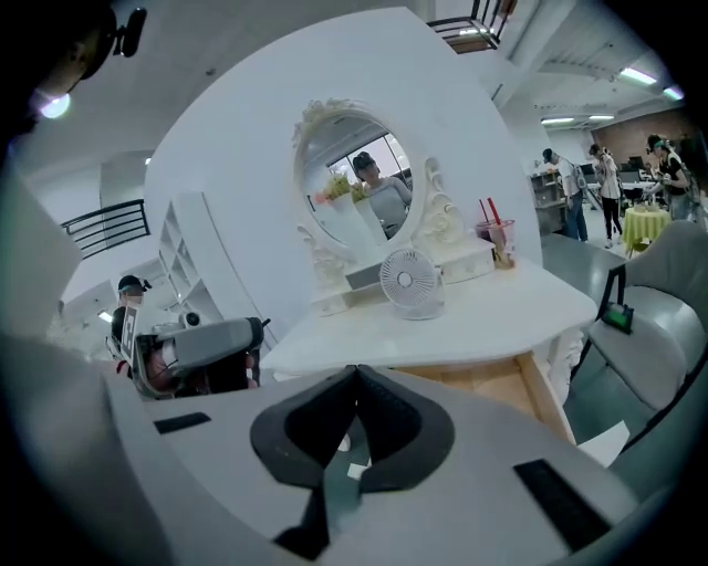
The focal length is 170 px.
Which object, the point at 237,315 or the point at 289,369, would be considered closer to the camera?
the point at 289,369

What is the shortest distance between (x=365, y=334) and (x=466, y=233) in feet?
1.65

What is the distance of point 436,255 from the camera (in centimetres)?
54.6

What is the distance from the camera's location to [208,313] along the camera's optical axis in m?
1.27

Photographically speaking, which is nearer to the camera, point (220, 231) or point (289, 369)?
point (289, 369)

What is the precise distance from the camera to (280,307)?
1031 millimetres

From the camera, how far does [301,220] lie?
71.3 centimetres

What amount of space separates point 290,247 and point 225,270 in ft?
1.98

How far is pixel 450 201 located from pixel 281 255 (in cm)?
84.4

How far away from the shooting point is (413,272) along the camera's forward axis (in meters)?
0.38

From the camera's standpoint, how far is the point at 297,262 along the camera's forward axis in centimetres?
85.4

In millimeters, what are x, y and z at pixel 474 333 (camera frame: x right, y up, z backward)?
(239, -100, -291)

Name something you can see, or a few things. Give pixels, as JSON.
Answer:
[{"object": "open drawer", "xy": [501, 387]}]

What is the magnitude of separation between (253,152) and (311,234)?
2.001 ft

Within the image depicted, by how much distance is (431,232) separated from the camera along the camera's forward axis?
1.871 ft

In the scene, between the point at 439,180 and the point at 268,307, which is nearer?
the point at 439,180

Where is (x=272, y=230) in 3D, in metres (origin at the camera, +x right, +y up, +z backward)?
(-0.456, 0.292, -0.829)

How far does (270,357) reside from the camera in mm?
584
